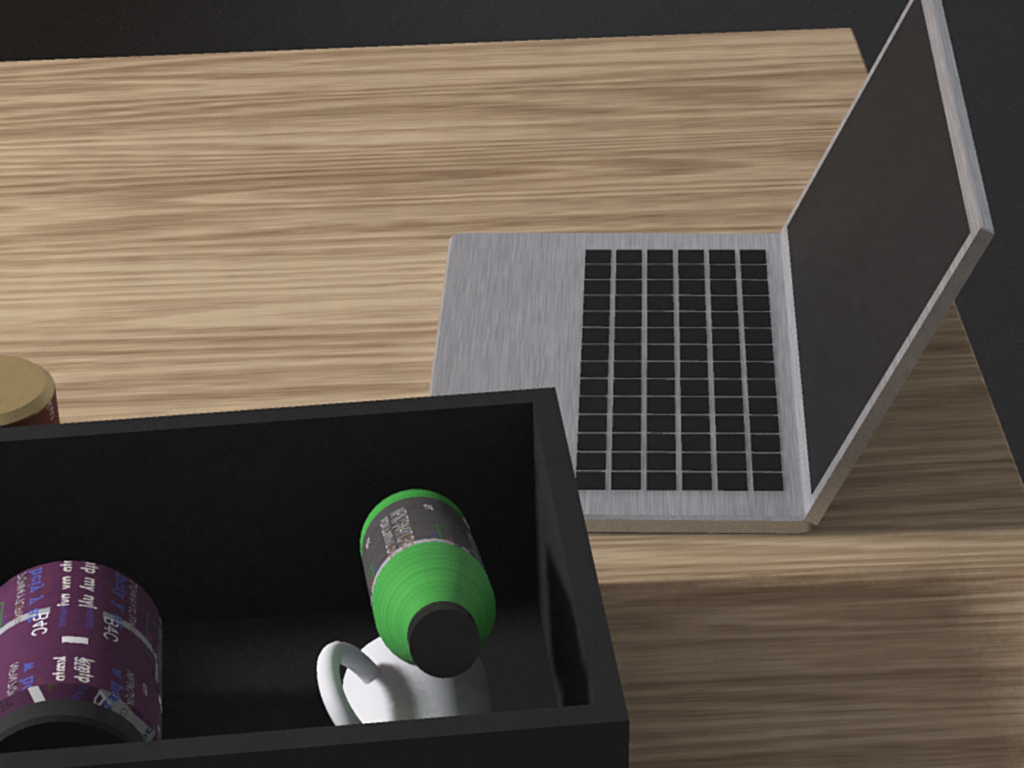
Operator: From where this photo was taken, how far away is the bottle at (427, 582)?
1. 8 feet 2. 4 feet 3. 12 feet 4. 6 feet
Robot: 2.
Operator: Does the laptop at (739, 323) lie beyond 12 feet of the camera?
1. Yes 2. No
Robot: 2.
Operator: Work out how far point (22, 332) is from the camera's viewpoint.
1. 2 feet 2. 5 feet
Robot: 2.
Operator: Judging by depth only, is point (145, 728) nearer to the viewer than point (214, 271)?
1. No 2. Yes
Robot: 2.
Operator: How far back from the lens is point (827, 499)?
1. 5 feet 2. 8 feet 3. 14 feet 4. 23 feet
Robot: 1.
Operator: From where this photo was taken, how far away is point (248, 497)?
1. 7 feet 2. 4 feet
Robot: 2.
